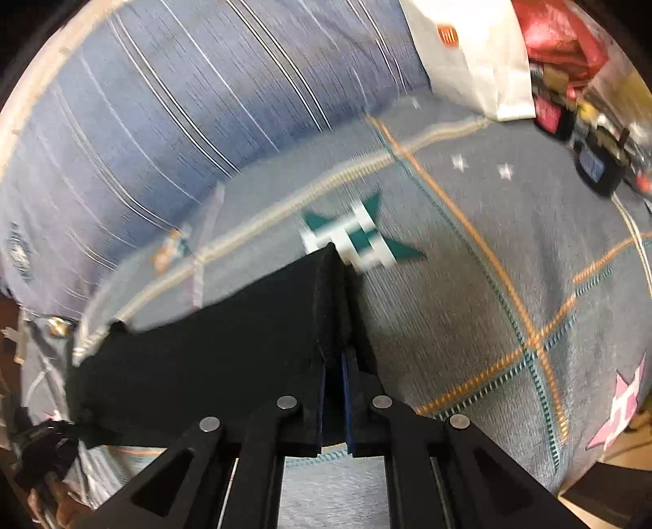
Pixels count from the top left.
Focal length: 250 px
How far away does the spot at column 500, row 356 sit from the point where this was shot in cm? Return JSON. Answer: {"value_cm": 11.8}
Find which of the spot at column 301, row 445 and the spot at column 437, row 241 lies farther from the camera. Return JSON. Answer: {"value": "spot at column 437, row 241"}
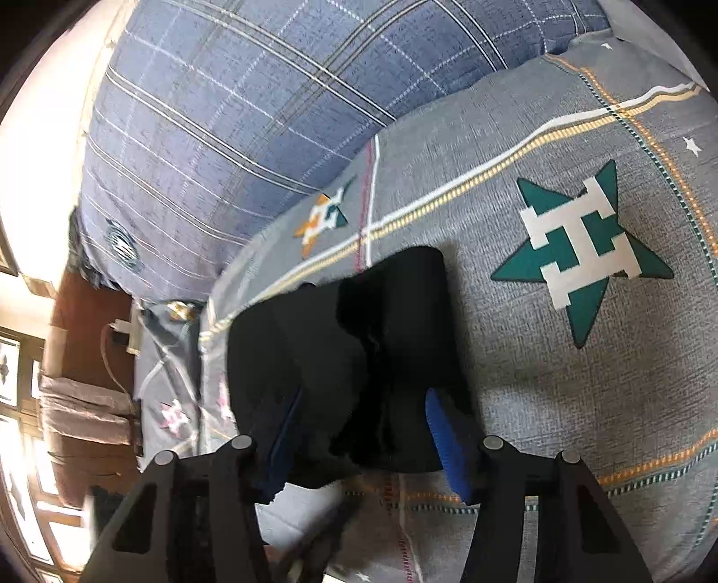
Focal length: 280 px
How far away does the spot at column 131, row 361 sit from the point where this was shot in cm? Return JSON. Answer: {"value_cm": 63.2}
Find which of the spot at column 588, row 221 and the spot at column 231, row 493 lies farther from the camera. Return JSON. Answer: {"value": "spot at column 588, row 221"}
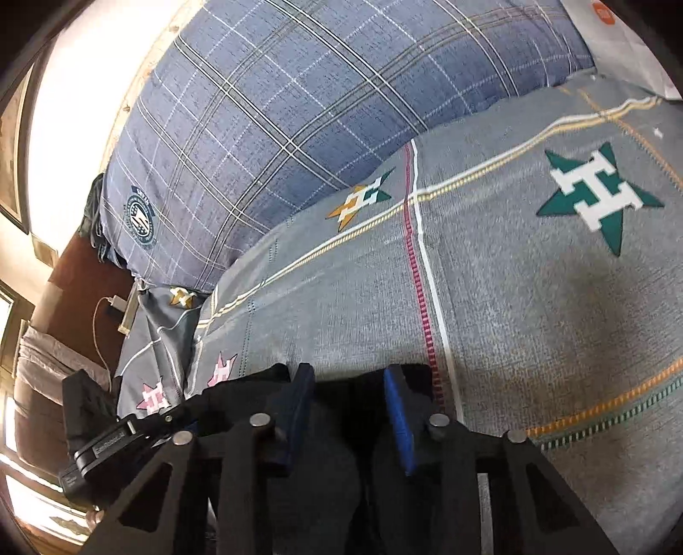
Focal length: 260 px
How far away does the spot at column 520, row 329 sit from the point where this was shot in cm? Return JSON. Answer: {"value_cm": 12.4}
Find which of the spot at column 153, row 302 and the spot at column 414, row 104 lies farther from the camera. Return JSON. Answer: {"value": "spot at column 153, row 302"}
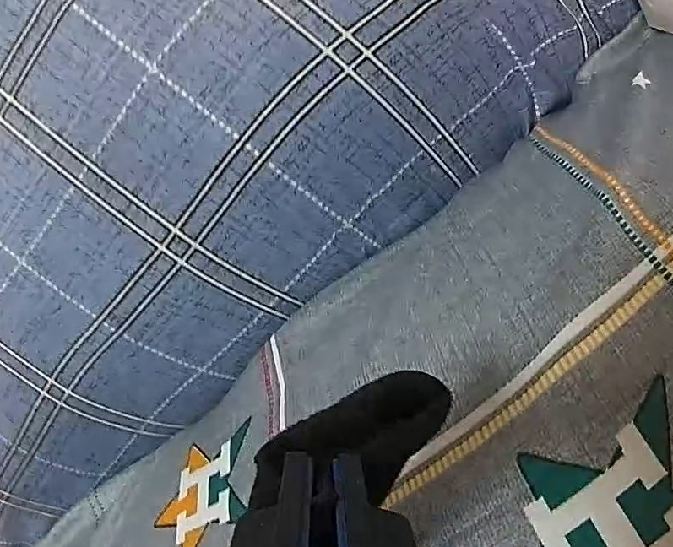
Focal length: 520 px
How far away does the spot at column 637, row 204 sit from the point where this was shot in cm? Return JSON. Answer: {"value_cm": 22.0}
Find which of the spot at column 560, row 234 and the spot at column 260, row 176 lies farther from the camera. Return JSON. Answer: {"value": "spot at column 260, row 176"}
